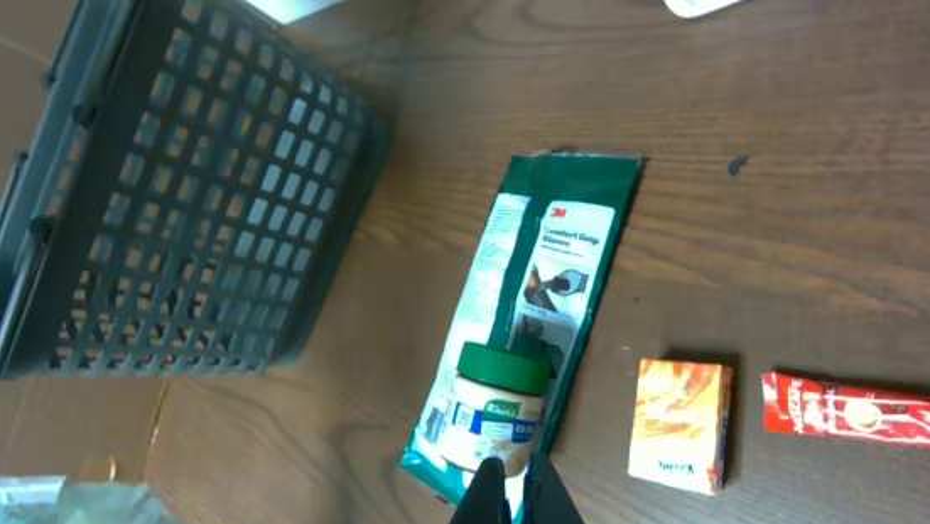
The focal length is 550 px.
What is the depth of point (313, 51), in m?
0.838
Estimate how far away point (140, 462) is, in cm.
90.8
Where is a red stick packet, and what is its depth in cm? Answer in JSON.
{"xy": [907, 414], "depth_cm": 26.8}
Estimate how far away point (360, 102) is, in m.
0.595
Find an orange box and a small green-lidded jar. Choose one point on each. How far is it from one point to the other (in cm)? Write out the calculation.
Orange box: at (682, 425), depth ≈ 32.5 cm
Small green-lidded jar: at (502, 411), depth ≈ 36.9 cm
Difference in the image plane ≈ 10.8 cm
Depth difference = 36.9 − 32.5 = 4.4 cm
Straight-line distance = √(difference in the image plane² + depth difference²) = √(10.8² + 4.4²) = 11.7 cm
